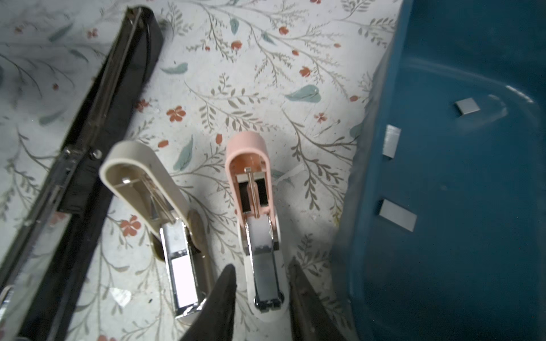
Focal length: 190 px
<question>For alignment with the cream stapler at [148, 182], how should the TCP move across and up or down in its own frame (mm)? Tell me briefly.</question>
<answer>You'd move 62 mm left and 31 mm up.</answer>
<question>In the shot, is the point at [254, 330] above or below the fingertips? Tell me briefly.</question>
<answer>The point at [254, 330] appears below the fingertips in the shot.</answer>
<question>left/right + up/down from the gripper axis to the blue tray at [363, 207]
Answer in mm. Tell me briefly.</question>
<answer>Go 46 mm right and 34 mm up.</answer>
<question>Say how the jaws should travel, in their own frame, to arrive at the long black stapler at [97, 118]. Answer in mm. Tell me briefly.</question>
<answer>Shift 126 mm left, 51 mm up and 88 mm forward.</answer>
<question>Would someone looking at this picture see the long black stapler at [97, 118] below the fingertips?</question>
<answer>No.</answer>
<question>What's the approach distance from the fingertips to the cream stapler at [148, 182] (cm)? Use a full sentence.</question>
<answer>Measured along the approach axis, the fingertips are short of the cream stapler at [148, 182] by 3.1 cm.</answer>
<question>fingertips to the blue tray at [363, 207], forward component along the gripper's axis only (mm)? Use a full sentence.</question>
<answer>The gripper's remaining advance to be level with the blue tray at [363, 207] is 6 mm.</answer>
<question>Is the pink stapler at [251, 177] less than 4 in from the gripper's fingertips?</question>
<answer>yes</answer>
